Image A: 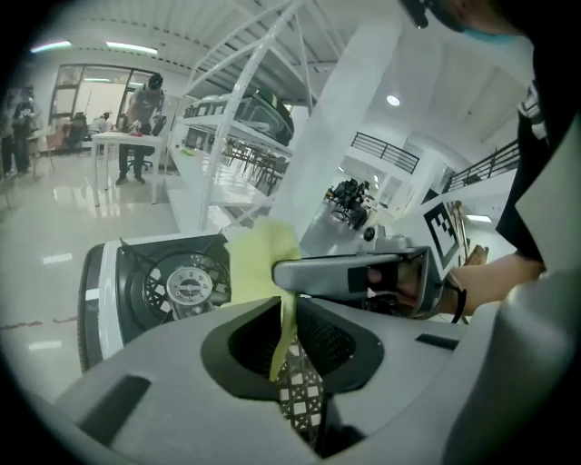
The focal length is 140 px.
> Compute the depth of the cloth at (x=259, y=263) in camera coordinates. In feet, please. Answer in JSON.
{"result_ft": 0.4}
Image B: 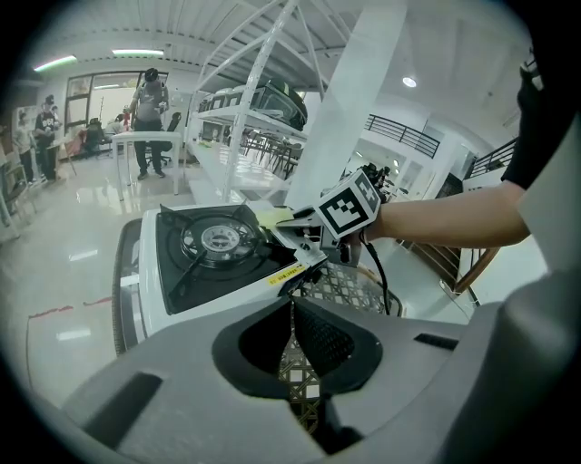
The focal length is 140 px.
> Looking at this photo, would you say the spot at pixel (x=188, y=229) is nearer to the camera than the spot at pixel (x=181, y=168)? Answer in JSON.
{"result": true}
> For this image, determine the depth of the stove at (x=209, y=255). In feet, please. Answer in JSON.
{"result_ft": 0.6}
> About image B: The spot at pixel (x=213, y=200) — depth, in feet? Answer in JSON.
{"result_ft": 4.6}
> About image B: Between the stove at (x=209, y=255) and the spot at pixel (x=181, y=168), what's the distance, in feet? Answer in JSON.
{"result_ft": 9.3}
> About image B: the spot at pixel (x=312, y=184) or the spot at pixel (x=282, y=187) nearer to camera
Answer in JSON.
{"result": "spot at pixel (x=312, y=184)"}
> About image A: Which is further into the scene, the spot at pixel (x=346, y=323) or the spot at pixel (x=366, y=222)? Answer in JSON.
{"result": "spot at pixel (x=366, y=222)"}
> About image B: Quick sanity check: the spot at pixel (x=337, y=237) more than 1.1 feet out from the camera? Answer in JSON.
{"result": false}
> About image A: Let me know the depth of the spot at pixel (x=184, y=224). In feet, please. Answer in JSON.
{"result_ft": 3.5}
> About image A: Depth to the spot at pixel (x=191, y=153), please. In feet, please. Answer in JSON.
{"result_ft": 4.9}
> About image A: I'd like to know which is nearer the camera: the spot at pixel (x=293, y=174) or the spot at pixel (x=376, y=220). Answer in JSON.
{"result": "spot at pixel (x=293, y=174)"}
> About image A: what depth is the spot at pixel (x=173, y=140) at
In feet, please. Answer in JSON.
{"result_ft": 4.7}
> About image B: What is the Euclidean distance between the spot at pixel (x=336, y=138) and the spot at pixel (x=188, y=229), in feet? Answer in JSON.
{"result_ft": 2.8}
